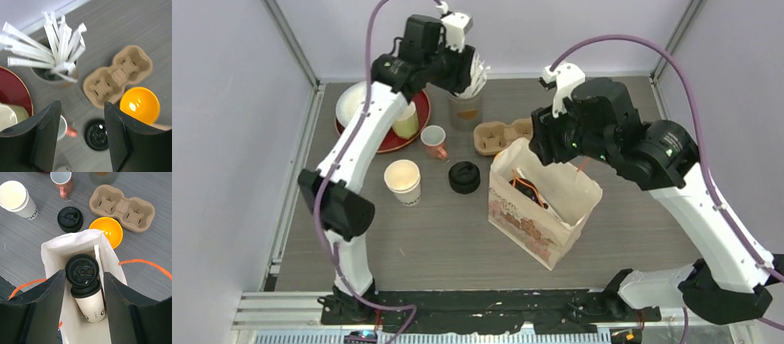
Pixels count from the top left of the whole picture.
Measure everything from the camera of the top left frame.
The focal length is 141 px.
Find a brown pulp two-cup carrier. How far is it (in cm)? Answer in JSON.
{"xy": [119, 77], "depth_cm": 39.8}
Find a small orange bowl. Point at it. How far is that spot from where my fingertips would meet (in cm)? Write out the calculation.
Where the fingertips would meet: pixel (82, 104), depth ≈ 14.9 cm
Small orange bowl: pixel (139, 104), depth ≈ 42.0 cm
Forward = object depth − fingertip depth = 42.0 − 14.9 = 27.1 cm
Right of the fingertips ≈ 16.6 cm
Down from the fingertips ≈ 3.6 cm
Distance = √(forward² + right² + down²) = √(27.1² + 16.6² + 3.6²) = 32.0 cm
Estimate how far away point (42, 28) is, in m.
0.470
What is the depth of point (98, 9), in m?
0.483
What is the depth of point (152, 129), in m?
0.075
